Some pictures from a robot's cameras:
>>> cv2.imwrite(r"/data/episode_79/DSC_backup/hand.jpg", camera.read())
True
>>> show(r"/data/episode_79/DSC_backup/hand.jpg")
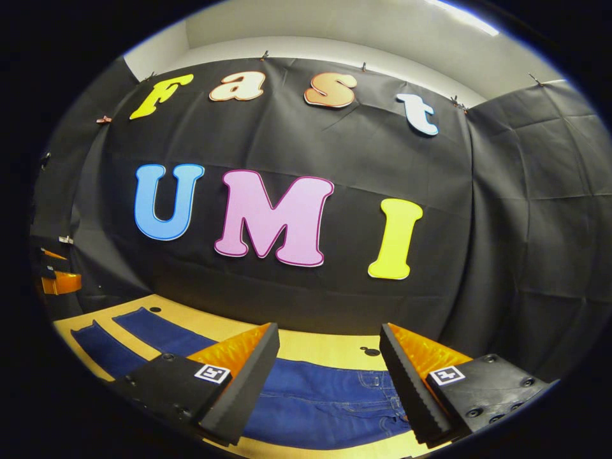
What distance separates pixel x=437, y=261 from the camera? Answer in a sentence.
That's 63.1 cm.
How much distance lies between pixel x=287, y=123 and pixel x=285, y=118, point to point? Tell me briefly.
Around 2.9 cm, point to point.
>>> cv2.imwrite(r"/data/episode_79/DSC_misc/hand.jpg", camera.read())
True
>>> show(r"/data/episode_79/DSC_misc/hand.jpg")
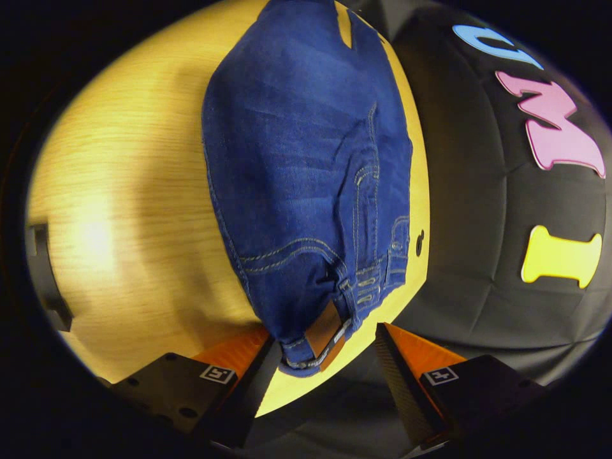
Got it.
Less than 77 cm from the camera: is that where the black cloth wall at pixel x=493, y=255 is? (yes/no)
Yes
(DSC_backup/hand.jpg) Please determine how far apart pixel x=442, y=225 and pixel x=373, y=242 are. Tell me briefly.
28.8 cm or so.
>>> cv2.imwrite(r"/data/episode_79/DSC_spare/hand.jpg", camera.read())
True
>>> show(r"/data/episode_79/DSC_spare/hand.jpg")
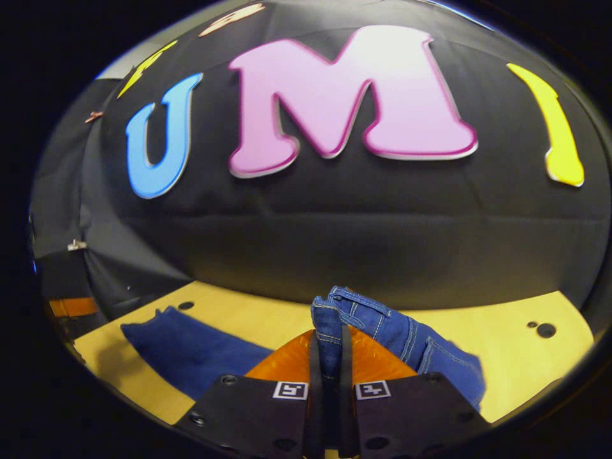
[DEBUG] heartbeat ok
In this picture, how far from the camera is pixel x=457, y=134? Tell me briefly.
About 18.9 cm from the camera.
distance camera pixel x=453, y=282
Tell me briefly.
Maybe 28.3 cm.
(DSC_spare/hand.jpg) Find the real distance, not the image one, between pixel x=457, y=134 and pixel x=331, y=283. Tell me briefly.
Somewhere around 35.4 cm.
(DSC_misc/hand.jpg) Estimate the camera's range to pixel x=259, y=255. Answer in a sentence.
I'd say 11.2 cm.
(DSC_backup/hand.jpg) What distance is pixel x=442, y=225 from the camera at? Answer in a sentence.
It's 62.3 cm away.
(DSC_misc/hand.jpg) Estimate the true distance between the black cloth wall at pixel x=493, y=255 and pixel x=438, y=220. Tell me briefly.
Roughly 19.4 cm in a straight line.
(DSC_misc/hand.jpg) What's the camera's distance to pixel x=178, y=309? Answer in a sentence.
Pixel x=178, y=309 sits about 8.9 cm away.
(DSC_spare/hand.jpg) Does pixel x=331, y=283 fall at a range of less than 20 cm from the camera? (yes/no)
No
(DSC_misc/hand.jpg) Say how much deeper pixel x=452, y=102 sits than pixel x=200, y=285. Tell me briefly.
Something like 24.1 cm.
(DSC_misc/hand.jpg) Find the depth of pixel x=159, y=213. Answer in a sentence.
Pixel x=159, y=213 sits about 8.2 cm away.
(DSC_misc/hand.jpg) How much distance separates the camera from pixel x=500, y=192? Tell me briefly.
Maybe 31.4 cm.
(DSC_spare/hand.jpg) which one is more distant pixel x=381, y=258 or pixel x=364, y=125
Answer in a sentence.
I'd go with pixel x=381, y=258.
